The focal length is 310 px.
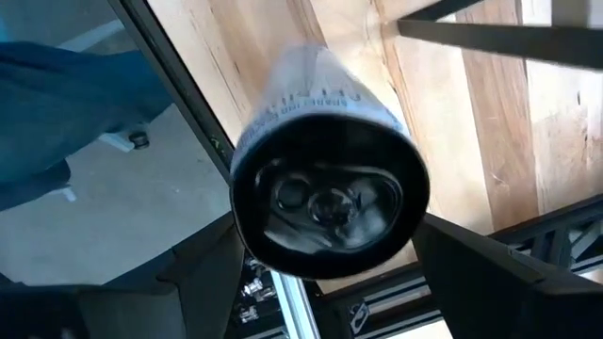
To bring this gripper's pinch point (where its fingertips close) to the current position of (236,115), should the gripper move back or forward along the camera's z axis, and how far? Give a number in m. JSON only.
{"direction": "forward", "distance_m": 0.120}

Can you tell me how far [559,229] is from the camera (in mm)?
277

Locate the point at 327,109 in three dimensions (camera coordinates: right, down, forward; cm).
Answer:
(0.5, -1.6, 8.3)

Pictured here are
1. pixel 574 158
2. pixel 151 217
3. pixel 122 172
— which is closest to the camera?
pixel 574 158

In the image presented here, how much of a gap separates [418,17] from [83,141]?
59.4 centimetres

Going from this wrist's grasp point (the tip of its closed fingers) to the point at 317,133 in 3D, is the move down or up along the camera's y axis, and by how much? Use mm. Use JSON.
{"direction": "up", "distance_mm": 28}

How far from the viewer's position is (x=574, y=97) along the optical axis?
0.240m

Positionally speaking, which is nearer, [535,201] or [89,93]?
[535,201]

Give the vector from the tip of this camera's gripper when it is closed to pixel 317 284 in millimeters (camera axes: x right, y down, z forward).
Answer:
(-1, 98, 199)

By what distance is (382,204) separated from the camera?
91 mm

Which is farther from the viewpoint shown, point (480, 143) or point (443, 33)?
point (480, 143)

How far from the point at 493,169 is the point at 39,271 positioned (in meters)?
1.789

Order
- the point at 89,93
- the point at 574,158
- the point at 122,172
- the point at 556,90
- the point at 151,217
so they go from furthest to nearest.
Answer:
the point at 151,217, the point at 122,172, the point at 89,93, the point at 574,158, the point at 556,90

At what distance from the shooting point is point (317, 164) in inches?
3.42

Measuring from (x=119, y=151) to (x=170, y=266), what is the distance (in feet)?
4.042

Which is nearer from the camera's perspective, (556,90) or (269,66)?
(269,66)

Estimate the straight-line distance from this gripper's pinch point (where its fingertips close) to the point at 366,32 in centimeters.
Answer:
15.4

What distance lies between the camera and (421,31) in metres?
0.176

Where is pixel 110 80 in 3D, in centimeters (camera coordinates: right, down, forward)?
(-34.9, -15.7, 53.7)

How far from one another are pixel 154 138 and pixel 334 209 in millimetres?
1154

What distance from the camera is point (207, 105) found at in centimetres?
22.7

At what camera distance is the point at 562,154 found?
0.263m

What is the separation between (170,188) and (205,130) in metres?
1.068

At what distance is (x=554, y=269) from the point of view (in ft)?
0.217

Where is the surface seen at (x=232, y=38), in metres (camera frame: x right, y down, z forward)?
(-0.051, -0.088, 0.205)

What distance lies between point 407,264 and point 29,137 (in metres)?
0.593

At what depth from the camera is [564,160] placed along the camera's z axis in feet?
0.875
